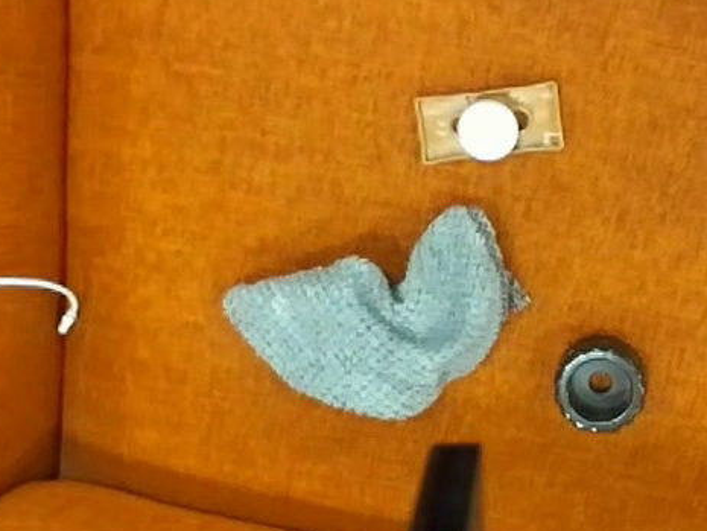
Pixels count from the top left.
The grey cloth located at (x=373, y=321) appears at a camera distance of 69.9 centimetres.
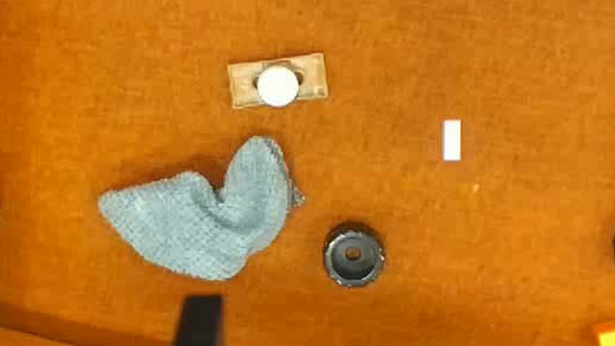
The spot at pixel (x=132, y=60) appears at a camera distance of 84.1 centimetres.
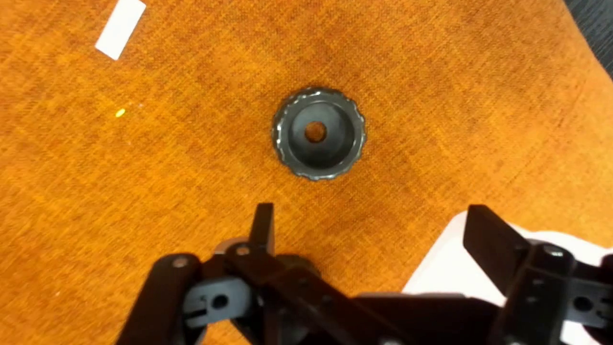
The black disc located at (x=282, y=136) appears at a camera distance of 23.2 centimetres.
